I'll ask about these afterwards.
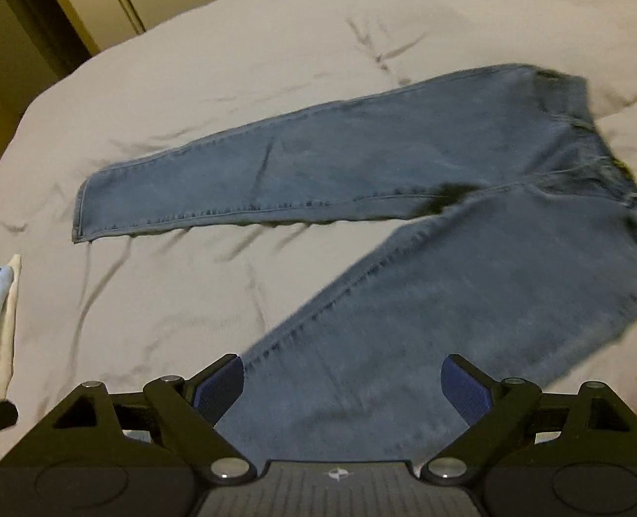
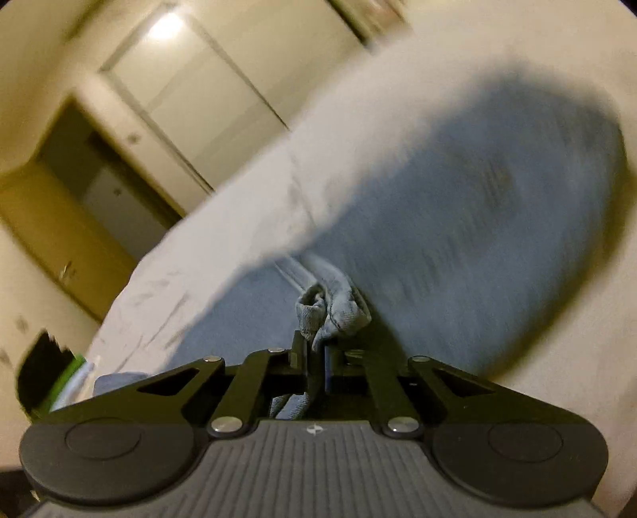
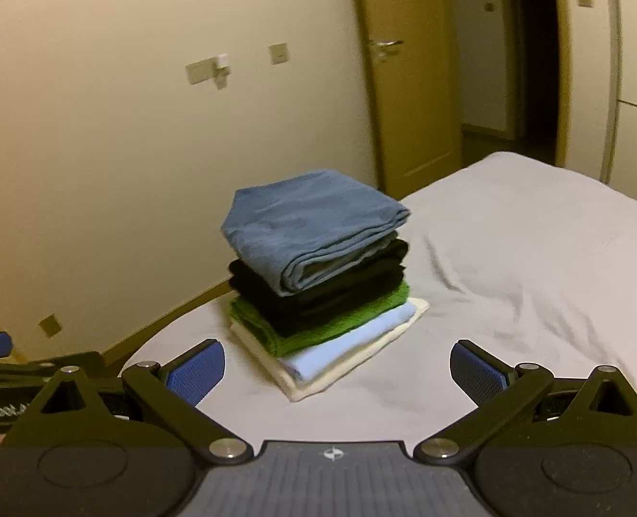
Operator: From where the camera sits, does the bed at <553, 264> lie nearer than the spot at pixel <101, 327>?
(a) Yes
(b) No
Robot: (a)
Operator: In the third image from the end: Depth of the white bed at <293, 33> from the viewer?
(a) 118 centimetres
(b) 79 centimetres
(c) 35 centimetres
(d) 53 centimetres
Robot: (b)
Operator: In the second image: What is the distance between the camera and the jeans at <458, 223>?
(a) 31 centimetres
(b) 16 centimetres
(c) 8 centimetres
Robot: (b)
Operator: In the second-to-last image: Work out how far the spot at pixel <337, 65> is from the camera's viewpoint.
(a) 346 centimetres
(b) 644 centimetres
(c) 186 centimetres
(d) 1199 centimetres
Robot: (c)
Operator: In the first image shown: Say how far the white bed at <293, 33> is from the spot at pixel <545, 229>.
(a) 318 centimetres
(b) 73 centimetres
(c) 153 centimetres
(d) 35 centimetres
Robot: (b)
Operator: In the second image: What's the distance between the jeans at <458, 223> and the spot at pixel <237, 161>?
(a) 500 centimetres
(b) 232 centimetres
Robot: (b)
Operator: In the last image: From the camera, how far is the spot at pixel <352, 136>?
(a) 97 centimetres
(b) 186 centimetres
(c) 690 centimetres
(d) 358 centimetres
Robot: (b)
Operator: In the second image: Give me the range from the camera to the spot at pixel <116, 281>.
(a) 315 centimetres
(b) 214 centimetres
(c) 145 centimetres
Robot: (b)
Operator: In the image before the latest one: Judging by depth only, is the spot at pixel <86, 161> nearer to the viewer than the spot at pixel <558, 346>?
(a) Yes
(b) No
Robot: (b)
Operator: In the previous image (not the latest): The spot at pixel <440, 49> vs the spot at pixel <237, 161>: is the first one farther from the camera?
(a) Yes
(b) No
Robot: (b)
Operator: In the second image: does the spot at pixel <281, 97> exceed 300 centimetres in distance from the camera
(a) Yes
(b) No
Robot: (b)
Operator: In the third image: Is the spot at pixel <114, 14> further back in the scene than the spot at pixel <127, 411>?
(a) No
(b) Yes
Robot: (b)
